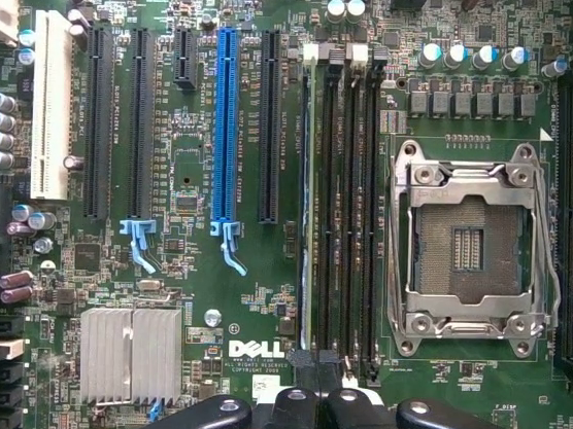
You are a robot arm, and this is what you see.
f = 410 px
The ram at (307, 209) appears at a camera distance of 19 centimeters.
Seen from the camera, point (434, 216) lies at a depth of 19 centimeters.
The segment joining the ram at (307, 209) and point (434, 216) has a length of 6 centimeters.
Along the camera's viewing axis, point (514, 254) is 19 centimeters out.
